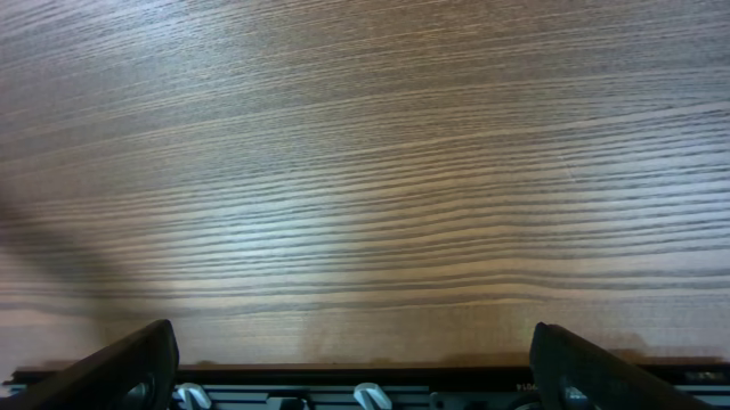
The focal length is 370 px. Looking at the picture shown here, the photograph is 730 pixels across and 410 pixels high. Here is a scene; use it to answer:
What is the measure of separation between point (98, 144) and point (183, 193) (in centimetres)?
7.1

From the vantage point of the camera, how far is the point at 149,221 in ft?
1.02

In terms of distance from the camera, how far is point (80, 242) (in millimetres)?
337

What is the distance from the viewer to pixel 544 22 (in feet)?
0.65

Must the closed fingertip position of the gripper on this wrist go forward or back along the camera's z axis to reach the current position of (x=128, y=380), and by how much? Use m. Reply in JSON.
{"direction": "back", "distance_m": 0.020}

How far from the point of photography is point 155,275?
345mm

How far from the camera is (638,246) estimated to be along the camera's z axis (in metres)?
0.26

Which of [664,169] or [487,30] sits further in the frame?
[664,169]

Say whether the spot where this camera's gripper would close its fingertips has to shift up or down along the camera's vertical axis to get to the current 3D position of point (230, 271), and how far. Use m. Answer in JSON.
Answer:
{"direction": "down", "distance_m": 0.025}

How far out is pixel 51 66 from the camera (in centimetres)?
25.3

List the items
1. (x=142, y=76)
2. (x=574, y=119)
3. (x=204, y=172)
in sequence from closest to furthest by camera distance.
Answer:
(x=574, y=119), (x=142, y=76), (x=204, y=172)

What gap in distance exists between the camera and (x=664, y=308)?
28.2 centimetres

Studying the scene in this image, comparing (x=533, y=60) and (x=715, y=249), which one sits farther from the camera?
(x=715, y=249)

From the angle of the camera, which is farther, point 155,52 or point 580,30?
point 155,52

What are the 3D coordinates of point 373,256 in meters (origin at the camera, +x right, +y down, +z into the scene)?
(0.010, 0.042, 0.296)

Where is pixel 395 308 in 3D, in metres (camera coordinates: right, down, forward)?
(0.029, 0.091, 0.322)

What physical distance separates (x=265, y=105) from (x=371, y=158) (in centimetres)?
7.9

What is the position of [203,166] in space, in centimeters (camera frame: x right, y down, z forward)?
(-11.8, -2.8, 27.6)

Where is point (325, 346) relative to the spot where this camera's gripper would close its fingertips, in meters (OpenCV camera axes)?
(-0.035, 0.106, 0.268)

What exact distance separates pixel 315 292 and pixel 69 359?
356mm

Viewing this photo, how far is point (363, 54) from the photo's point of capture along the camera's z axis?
220 mm

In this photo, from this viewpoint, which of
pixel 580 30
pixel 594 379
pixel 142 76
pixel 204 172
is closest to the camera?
pixel 594 379

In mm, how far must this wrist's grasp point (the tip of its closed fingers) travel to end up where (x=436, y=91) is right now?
173

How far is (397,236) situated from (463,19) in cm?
15.2

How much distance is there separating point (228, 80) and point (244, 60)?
0.02 metres

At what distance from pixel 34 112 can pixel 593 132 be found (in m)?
0.39

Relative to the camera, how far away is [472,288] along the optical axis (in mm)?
299
